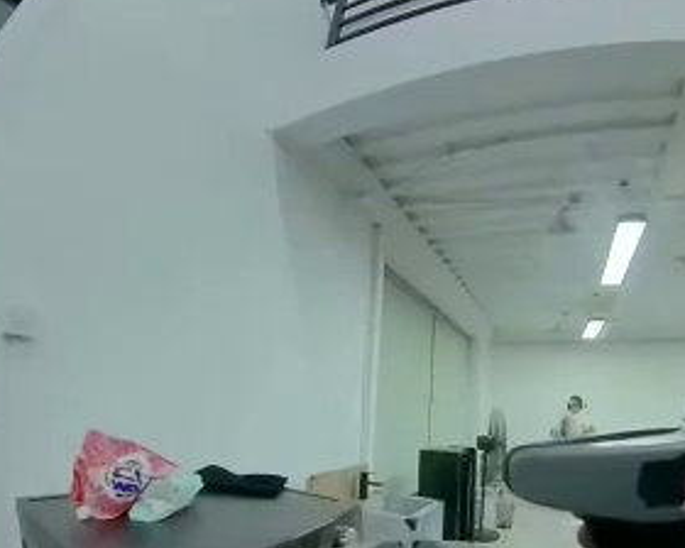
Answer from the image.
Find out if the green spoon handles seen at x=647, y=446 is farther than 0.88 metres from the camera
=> I can't see the green spoon handles here.
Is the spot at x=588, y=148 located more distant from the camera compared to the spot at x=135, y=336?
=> yes
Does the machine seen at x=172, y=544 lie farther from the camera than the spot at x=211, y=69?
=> no
